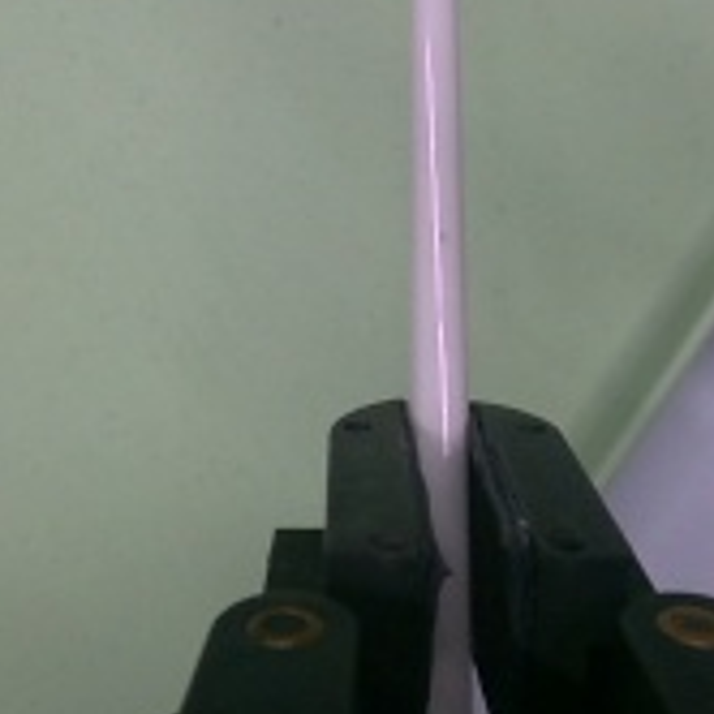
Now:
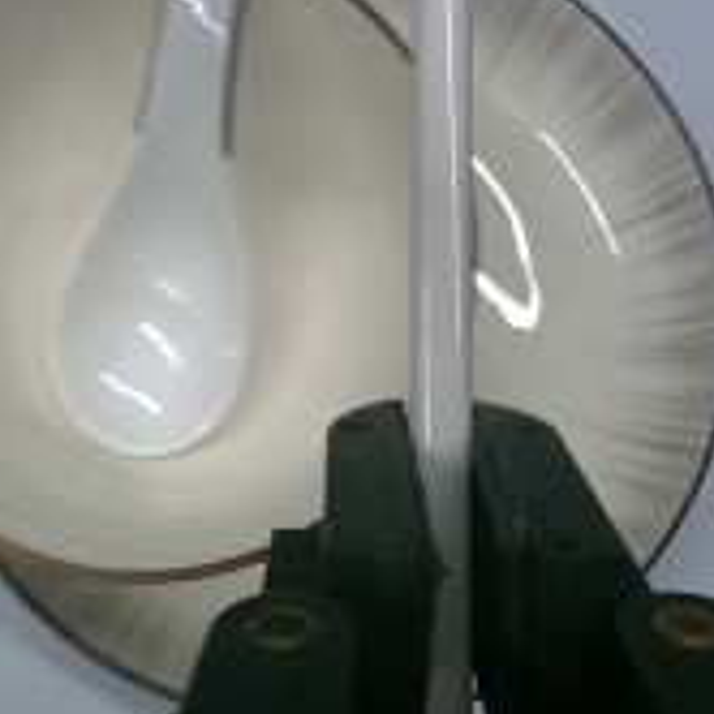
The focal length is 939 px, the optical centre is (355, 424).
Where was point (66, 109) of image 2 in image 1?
out of view
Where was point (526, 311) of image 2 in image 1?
out of view
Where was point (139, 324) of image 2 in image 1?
out of view
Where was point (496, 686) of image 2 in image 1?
on the gripper
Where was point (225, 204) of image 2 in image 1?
out of view
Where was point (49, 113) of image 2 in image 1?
out of view
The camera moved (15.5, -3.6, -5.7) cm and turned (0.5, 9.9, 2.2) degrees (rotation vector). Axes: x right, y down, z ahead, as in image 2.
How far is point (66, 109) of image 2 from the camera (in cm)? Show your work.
In image 1: out of view, so can't triangulate
Estimated depth ≈ 18.5 cm
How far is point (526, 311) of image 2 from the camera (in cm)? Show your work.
In image 1: out of view, so can't triangulate
Estimated depth ≈ 23.1 cm
